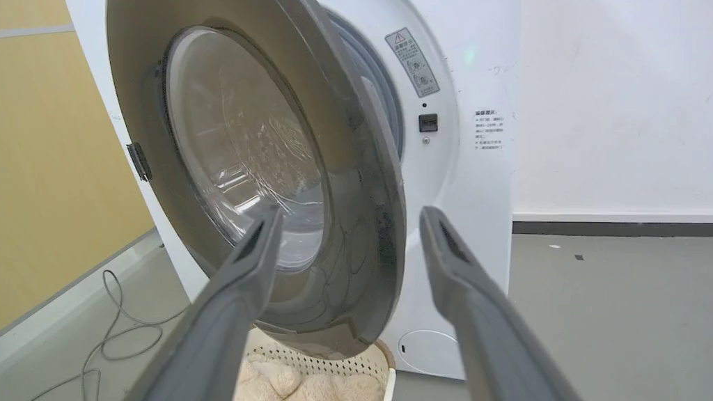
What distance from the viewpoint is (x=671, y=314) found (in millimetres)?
678

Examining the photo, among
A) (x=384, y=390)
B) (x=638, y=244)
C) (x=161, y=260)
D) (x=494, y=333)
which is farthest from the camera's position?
(x=161, y=260)

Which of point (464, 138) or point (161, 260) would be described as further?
point (161, 260)

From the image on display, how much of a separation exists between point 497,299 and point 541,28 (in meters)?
0.867

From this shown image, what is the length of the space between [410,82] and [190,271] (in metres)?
0.543

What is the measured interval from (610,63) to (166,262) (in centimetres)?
137.7

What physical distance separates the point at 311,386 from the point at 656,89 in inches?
36.56

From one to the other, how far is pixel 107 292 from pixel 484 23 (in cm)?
124.2

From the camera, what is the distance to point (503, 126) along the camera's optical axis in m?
0.382

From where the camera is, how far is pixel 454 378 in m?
0.600

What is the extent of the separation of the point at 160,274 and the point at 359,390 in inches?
33.53

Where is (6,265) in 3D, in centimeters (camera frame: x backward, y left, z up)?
(-80.7, 90.1, -16.8)

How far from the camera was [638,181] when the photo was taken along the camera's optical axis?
83.3cm

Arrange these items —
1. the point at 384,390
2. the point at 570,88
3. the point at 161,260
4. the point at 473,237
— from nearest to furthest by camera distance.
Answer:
the point at 473,237
the point at 384,390
the point at 570,88
the point at 161,260

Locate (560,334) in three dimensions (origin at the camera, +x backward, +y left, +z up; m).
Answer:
(-0.680, -0.404, -0.267)

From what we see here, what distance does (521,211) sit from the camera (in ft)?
3.111

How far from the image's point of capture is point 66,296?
3.112 ft

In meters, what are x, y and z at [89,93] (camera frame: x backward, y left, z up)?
(-0.986, 0.816, 0.327)

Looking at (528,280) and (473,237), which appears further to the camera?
(528,280)

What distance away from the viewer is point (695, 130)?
2.480ft

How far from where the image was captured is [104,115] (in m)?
1.030

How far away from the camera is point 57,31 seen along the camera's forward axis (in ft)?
2.919

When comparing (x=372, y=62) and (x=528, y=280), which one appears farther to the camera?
(x=528, y=280)
